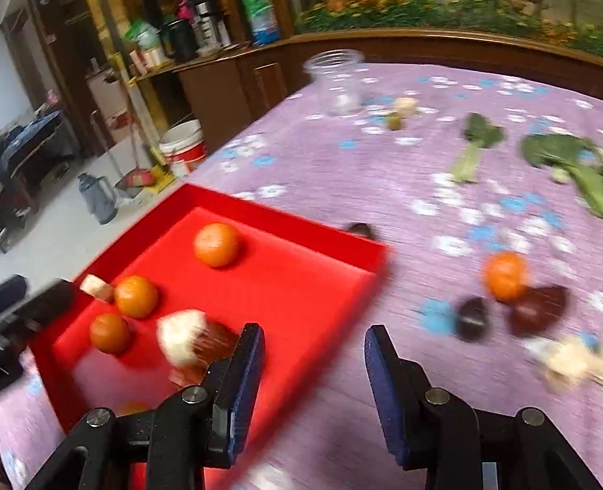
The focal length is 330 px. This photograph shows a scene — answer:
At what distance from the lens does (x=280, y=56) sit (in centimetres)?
131.2

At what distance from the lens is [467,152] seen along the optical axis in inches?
12.35

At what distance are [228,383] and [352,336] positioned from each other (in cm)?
13.1

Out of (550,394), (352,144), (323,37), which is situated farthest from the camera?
(323,37)

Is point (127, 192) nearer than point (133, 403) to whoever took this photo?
No

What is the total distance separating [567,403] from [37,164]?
436.2 cm

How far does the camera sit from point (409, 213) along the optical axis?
27.4 centimetres

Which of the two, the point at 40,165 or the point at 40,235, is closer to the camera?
the point at 40,235

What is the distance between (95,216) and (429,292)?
89.30 inches

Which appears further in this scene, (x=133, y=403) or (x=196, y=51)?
(x=196, y=51)

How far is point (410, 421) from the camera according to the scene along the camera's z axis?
0.068m

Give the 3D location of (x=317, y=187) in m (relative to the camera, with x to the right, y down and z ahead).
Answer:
(0.016, -0.058, 0.331)

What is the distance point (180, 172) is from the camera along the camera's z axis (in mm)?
1901

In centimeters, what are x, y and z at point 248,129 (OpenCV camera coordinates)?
(-7.9, -17.1, 46.0)

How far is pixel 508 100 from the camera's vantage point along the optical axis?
1.338 ft

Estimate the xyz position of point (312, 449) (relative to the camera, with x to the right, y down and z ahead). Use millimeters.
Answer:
(5, 113, 156)

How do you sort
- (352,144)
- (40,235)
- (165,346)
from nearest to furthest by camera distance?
(165,346)
(352,144)
(40,235)

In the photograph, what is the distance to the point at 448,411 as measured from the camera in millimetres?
67

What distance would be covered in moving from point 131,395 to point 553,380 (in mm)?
276

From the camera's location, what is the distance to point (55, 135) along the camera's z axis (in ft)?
9.111

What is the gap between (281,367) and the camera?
0.197 meters

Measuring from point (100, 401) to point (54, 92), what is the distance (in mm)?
4188

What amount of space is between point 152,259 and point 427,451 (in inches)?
11.92
